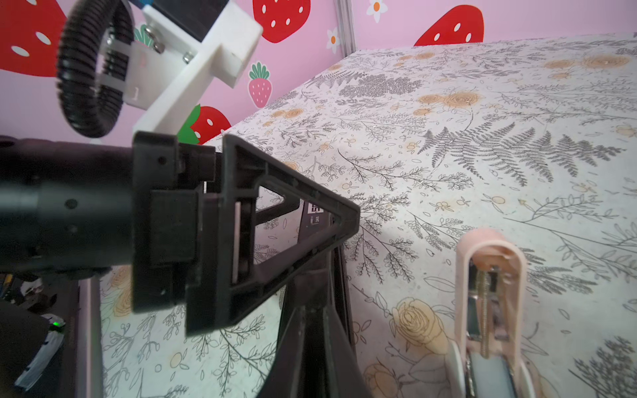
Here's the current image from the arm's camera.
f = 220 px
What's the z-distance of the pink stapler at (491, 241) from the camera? Roughly 3.6 inches from the viewpoint.
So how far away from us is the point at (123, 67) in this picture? I'd estimate 4.3 inches.
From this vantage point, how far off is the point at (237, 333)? Maybe 6.5 inches.
